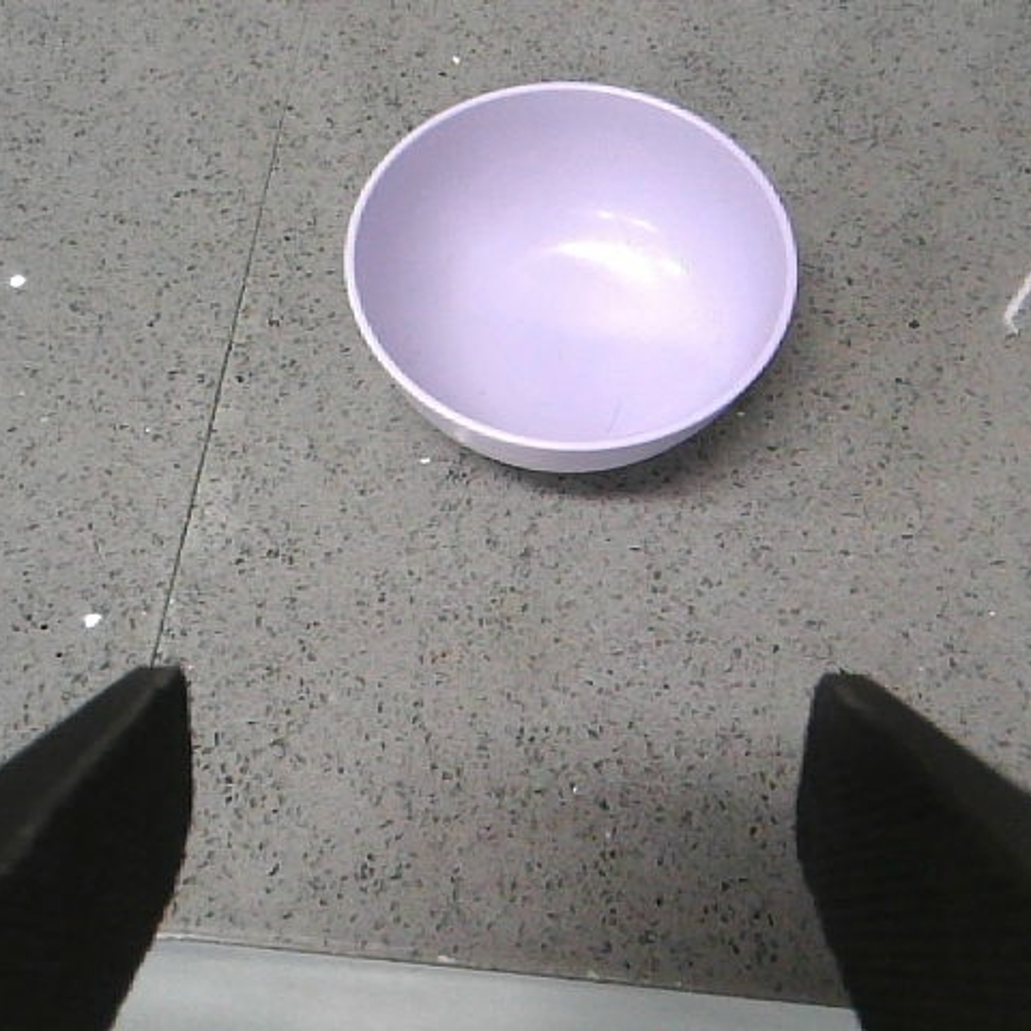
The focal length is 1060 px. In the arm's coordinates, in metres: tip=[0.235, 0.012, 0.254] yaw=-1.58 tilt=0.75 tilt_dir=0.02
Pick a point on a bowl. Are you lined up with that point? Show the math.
Bowl: pixel (572, 258)
Where the gripper would land if lowered straight down: (505, 843)
Gap right in the picture: about 0.020 m
Gap up in the picture: about 0.189 m
Picture right, in the arm's axes = (cos(yaw), sin(yaw)) = (cos(-1.58), sin(-1.58)) = (-0.009, -1.000)
Picture up, in the arm's axes = (-sin(yaw), cos(yaw)) = (1.000, -0.009)
Move = gap right * picture right + gap up * picture up = 0.020 * (-0.009, -1.000) + 0.189 * (1.000, -0.009) = (0.189, -0.022) m
Goal = tip + move = (0.235, 0.012) + (0.189, -0.022) = (0.424, -0.010) m
Length of the move = sqrt(0.189^2 + (-0.022)^2) = 0.190 m
Lined up (within 0.02 m)? 0.190 >= 0.02, so no
